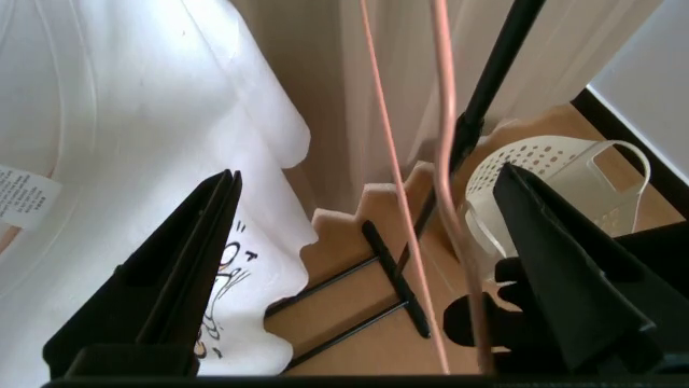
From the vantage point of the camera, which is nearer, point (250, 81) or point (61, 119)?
point (61, 119)

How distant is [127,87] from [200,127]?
3.36 inches

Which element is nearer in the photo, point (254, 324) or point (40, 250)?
point (40, 250)

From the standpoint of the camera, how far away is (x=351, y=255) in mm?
1170

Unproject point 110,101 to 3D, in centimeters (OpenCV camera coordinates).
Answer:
(-14.8, -5.8, 22.6)

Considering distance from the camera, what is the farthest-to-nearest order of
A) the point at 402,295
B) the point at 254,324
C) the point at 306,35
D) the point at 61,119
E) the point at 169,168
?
the point at 402,295, the point at 254,324, the point at 306,35, the point at 169,168, the point at 61,119

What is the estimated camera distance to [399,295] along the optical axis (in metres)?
1.09

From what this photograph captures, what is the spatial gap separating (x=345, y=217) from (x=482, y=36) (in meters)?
0.71

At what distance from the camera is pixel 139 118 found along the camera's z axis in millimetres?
251

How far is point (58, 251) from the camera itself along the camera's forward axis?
215mm

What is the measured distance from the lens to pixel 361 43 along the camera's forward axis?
1.885 ft

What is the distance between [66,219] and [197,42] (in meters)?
0.16

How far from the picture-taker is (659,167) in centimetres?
117.5

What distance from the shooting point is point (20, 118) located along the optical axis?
18.1cm

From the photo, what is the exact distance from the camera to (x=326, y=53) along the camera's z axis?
0.55m

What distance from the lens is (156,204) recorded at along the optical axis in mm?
294

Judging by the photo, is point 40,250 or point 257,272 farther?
point 257,272

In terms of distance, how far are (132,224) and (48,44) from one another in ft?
0.45

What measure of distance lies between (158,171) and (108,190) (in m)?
0.05

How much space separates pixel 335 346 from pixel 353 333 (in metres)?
0.07

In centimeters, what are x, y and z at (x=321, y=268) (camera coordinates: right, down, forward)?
(-6.3, 24.7, 115.6)

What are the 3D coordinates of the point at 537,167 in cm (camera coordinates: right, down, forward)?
(59.0, -7.6, 105.4)

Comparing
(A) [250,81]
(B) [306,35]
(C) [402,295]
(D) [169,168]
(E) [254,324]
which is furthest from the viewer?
(C) [402,295]
